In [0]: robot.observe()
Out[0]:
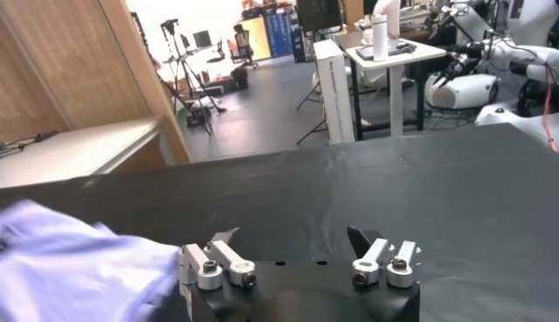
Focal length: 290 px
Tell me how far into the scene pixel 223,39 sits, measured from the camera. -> 549 cm, roughly.
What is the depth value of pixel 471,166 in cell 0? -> Roughly 51 cm from the viewpoint.
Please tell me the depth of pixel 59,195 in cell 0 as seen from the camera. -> Maybe 78 cm.
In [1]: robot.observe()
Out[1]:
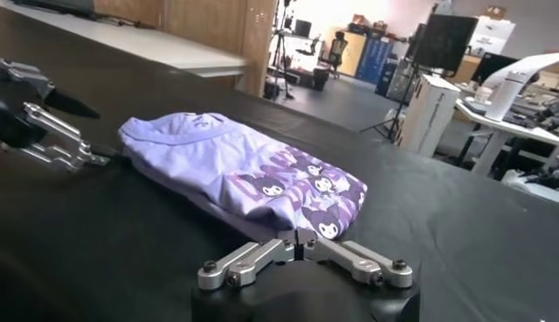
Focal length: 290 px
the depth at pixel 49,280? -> Its depth is about 20 cm.
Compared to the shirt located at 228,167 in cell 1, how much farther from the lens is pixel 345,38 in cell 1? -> Pixel 345,38 in cell 1 is farther by 531 cm.
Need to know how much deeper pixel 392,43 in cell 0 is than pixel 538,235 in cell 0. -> Approximately 116 cm.
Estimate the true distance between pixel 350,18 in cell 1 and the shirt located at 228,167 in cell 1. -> About 603 cm apart.
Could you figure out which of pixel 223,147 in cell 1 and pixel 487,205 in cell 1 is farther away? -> Pixel 487,205 in cell 1, it's more distant.
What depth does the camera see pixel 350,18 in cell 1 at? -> It's about 548 cm away.
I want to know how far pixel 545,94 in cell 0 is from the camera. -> I'd say 162 cm.
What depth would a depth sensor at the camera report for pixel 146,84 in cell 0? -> It's roughly 145 cm from the lens.
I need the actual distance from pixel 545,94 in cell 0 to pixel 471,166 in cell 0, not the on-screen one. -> About 167 cm, straight-line.
